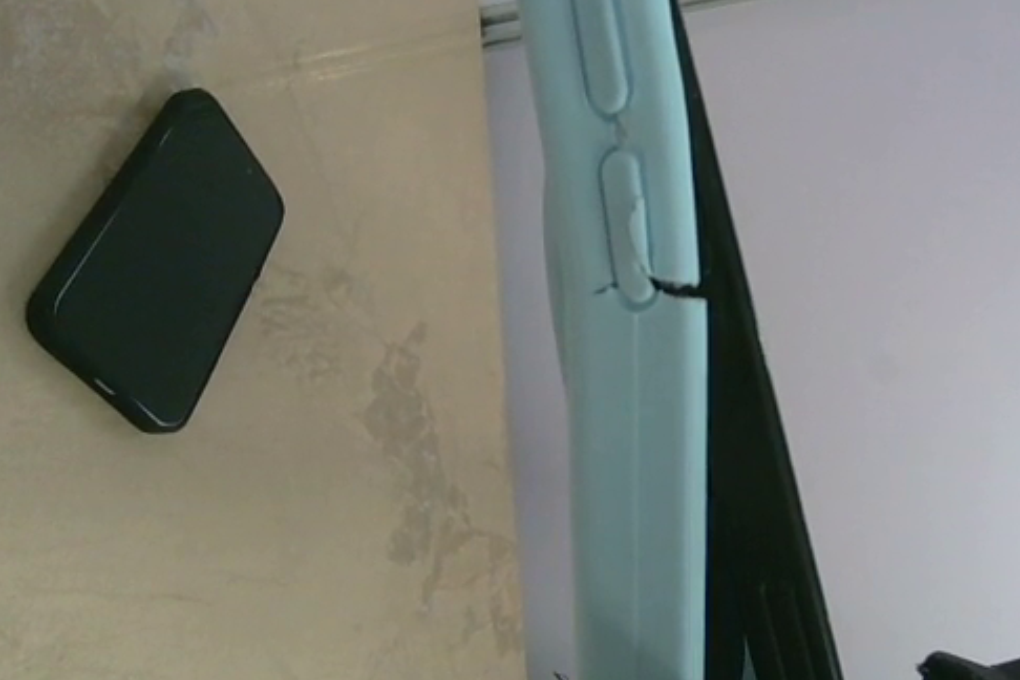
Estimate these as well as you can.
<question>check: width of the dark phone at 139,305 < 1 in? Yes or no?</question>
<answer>No.</answer>
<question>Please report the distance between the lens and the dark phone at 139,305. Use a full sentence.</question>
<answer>The dark phone at 139,305 is at a depth of 0.32 m.</answer>
